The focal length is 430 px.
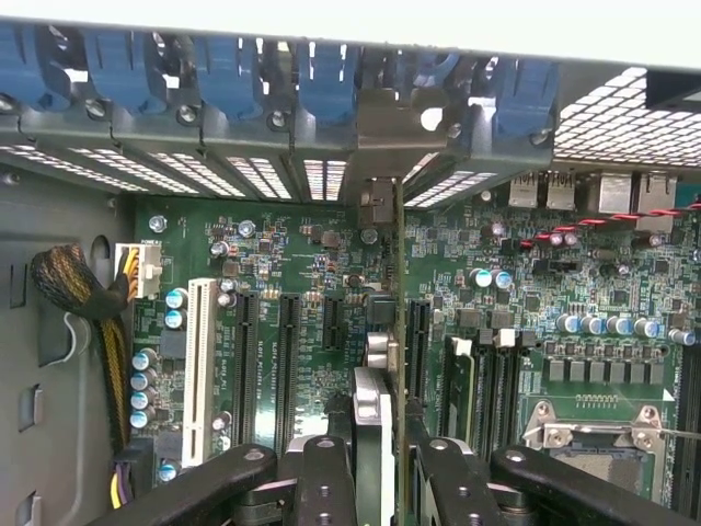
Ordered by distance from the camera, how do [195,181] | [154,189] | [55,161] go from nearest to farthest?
1. [55,161]
2. [195,181]
3. [154,189]

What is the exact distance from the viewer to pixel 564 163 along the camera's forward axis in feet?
0.595

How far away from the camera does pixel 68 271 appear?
139 mm

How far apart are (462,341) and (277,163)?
0.399 ft

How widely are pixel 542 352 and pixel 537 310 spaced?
0.022 metres

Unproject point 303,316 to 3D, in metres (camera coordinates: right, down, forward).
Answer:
(-0.022, 0.023, 0.211)

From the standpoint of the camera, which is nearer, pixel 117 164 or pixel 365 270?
pixel 117 164

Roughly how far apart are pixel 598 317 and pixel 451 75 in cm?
17.4

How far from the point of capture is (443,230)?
0.702 ft

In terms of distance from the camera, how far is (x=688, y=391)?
21.9 centimetres

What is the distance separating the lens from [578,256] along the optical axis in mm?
217

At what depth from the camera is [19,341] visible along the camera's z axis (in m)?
0.141

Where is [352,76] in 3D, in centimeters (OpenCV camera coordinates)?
(0.1, -3.9, 8.8)

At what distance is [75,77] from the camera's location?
0.093 meters

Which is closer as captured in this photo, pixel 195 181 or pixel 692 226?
pixel 195 181

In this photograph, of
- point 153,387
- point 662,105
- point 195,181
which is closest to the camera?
point 662,105

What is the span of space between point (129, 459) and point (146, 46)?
0.176 meters

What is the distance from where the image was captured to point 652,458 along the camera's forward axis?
22.1 centimetres

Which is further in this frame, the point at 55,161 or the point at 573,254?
the point at 573,254

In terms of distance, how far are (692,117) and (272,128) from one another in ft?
0.397

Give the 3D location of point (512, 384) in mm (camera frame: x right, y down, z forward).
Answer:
(81, 58, 215)

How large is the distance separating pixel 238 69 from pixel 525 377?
0.197 m

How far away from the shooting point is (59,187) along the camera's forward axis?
0.157 meters
